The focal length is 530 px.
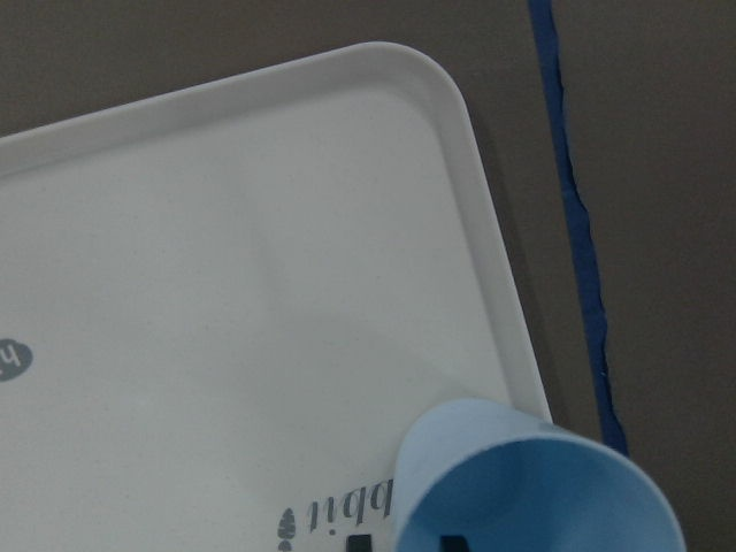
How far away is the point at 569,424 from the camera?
22.3 cm

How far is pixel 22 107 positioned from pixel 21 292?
0.07 meters

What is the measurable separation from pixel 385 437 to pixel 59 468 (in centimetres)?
13.0

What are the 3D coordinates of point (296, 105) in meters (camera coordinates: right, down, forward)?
(-0.029, -0.070, 0.216)

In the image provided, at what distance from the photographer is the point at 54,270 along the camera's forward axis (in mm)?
210

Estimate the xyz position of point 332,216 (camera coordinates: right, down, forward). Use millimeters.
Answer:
(-14, -25, 216)

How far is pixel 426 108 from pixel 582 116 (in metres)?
0.07

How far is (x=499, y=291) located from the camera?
216 mm

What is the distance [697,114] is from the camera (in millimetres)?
225

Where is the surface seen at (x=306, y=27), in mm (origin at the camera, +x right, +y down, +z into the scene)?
(-25, -102, 217)

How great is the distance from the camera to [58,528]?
0.21 m

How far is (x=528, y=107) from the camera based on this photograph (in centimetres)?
22.1

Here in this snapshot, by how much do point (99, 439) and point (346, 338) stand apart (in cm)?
10.6

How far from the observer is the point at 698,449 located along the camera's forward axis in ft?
0.74

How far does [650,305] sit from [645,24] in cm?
11.8

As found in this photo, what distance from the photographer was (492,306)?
218mm

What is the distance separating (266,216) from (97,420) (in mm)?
105

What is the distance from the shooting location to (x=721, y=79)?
0.740 feet
